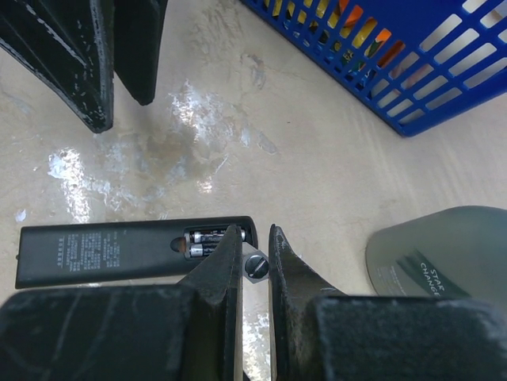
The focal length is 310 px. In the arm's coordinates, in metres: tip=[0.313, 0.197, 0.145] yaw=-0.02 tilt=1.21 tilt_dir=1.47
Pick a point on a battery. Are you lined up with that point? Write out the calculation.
Battery: at (208, 236)
Where the gripper would land, going straight down: (224, 262)
Error right in the image ≈ -0.015 m
Error up in the image ≈ 0.019 m
Image right, in the arm's axes = (cos(yaw), sin(yaw)) = (cos(-0.02), sin(-0.02)) = (1.000, -0.020)
Image up, in the arm's axes = (-sin(yaw), cos(yaw)) = (0.020, 1.000)
Move = error right · image right + error up · image up = -0.015 · (1.000, -0.020) + 0.019 · (0.020, 1.000) = (-0.015, 0.019) m
Target = tip + move = (0.313, 0.197) + (-0.015, 0.019) = (0.298, 0.216) m
Distance to move = √((-0.015)² + 0.019²) = 0.024 m
Lined up (within 0.02 m)? 0.024 ≥ 0.02, so no
